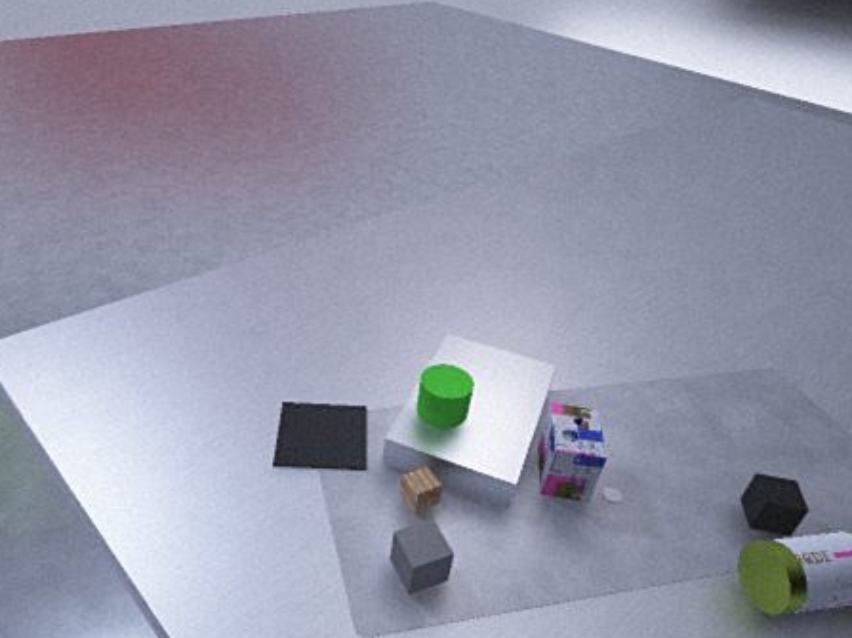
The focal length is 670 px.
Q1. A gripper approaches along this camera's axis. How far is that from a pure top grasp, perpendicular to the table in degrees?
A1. About 56°.

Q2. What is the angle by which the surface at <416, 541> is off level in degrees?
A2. About 0°.

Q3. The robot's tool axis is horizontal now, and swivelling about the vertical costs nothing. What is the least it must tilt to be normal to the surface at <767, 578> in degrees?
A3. About 0°.

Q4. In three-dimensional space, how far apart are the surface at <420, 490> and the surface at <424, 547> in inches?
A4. About 3 inches.

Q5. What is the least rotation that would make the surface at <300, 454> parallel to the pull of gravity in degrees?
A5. About 90°.

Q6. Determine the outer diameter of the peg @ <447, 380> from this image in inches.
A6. About 2 inches.

